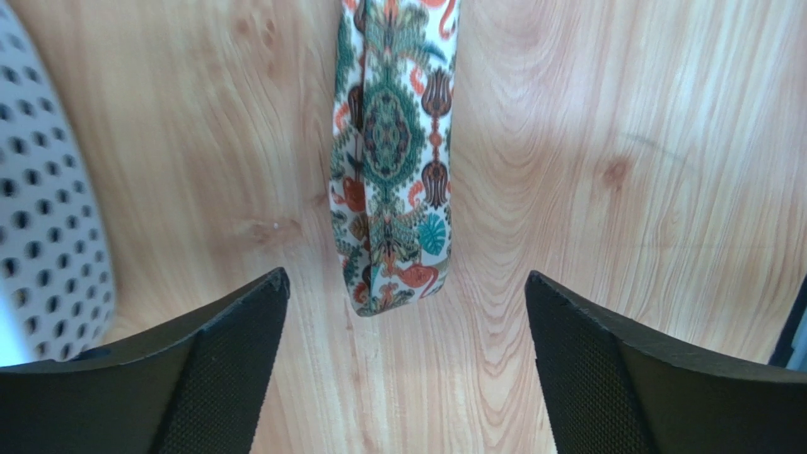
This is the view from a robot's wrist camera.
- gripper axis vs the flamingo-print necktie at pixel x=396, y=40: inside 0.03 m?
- No
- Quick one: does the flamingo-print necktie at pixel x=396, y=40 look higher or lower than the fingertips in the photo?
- Higher
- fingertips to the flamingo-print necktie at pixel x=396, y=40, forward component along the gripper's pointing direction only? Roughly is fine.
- 6 cm
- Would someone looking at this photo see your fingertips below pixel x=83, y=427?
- No
